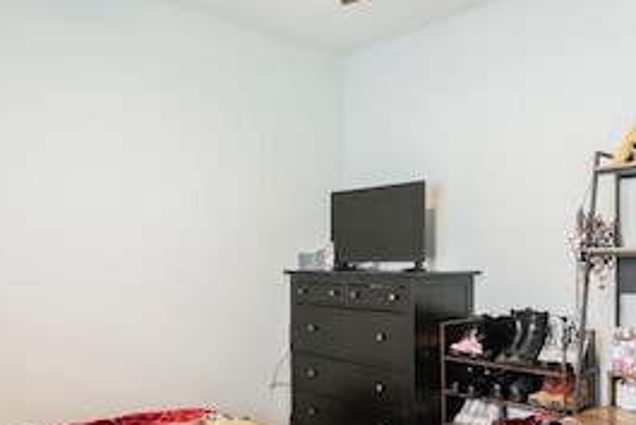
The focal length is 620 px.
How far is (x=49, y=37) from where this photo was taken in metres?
3.14

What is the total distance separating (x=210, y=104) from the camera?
12.2ft

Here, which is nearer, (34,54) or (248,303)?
(34,54)

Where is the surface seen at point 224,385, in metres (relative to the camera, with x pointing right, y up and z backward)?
(-0.55, -1.04, -3.66)

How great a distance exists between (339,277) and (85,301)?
1348mm

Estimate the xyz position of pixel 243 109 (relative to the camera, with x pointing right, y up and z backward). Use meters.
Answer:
(-0.45, 0.61, -3.86)

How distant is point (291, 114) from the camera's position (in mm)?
4080

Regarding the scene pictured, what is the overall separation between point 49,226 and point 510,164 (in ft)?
7.73

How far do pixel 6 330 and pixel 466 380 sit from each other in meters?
2.25

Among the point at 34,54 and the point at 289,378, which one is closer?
the point at 34,54

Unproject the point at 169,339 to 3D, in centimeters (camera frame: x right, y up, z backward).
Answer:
(-83, -72, -345)

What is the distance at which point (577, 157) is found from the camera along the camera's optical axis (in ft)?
9.83

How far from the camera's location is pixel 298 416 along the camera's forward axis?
3.76 metres

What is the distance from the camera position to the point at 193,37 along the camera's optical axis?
12.0 feet

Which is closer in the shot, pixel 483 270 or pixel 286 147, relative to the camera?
pixel 483 270

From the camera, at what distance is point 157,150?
3.48 m

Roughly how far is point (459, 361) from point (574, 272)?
0.71m

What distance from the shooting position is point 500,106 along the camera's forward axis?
336 centimetres

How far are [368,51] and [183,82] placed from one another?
129cm

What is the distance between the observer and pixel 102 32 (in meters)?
3.30

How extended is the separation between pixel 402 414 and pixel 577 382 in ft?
3.10
